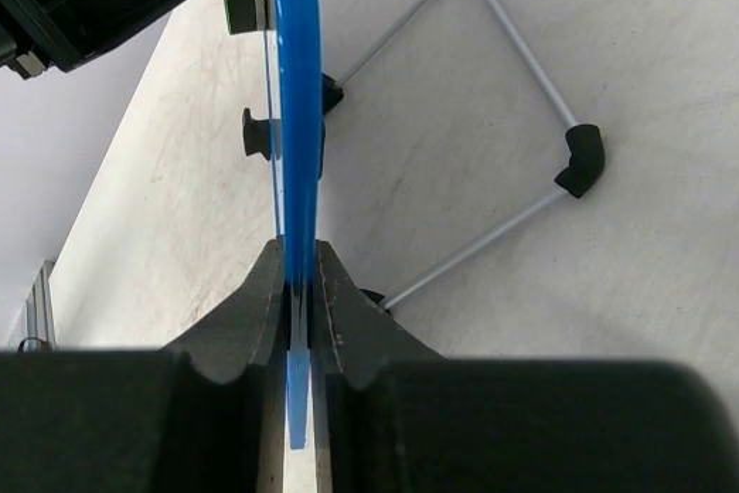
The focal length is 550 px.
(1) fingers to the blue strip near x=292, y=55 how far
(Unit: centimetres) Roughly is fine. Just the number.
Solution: 8
